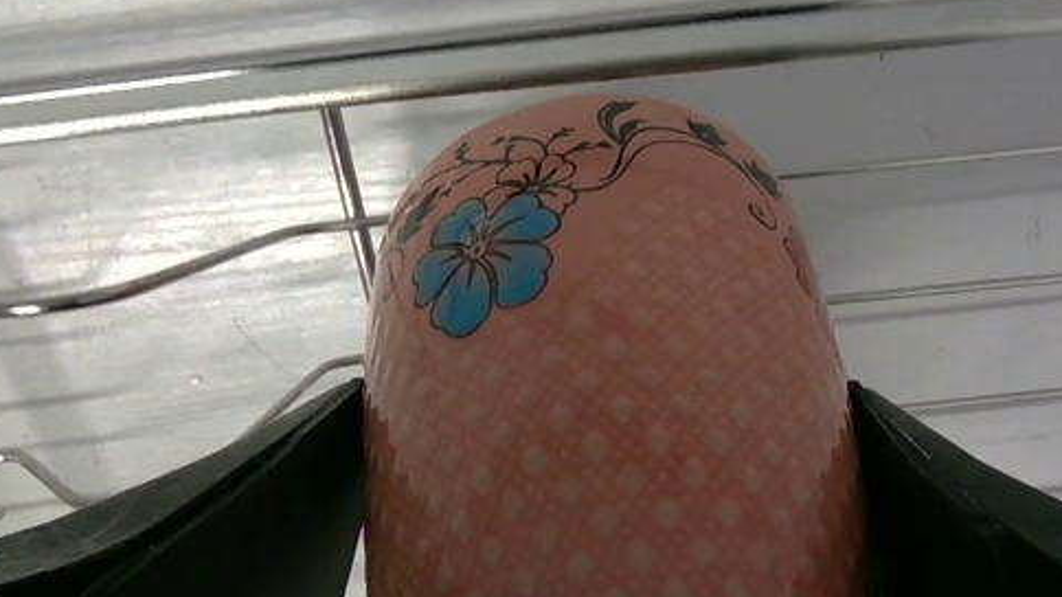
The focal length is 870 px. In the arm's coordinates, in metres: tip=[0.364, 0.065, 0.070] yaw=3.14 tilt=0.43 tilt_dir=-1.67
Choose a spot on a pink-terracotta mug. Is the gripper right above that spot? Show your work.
Pink-terracotta mug: at (606, 501)
Spot straight below the gripper: (603, 264)
Offset right in the image ≈ 0.001 m
Offset up in the image ≈ 0.022 m, after correcting for the viewing angle (in raw pixels, the point is below the landing spot)
Image right, in the arm's axes = (cos(yaw), sin(yaw)) = (cos(3.14), sin(3.14)) = (-1.000, 0.002)
Image up, in the arm's axes = (-sin(yaw), cos(yaw)) = (-0.002, -1.000)
Move = offset right × image right + offset up × image up = 0.001 × (-1.000, 0.002) + 0.022 × (-0.002, -1.000) = (-0.001, -0.022) m
Goal = tip + move = (0.364, 0.065) + (-0.001, -0.022) = (0.363, 0.043) m
Length of the move = √((-0.001)² + (-0.022)²) = 0.022 m
Lined up (within 0.02 m)? 0.022 ≥ 0.02, so no
